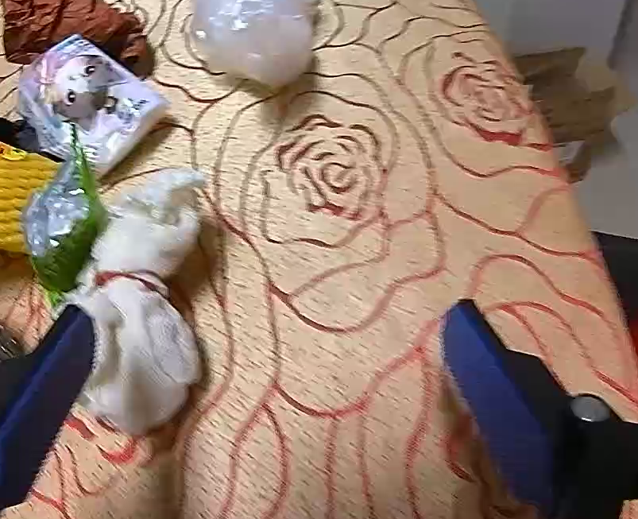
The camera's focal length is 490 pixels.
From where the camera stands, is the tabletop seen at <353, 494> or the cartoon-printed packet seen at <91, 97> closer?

The tabletop

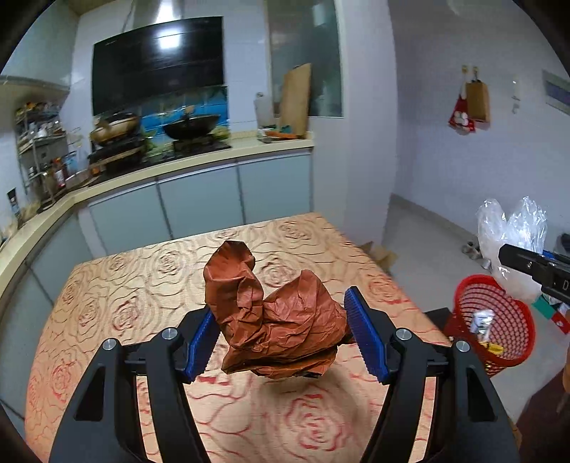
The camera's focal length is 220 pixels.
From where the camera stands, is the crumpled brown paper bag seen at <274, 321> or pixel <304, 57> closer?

The crumpled brown paper bag seen at <274, 321>

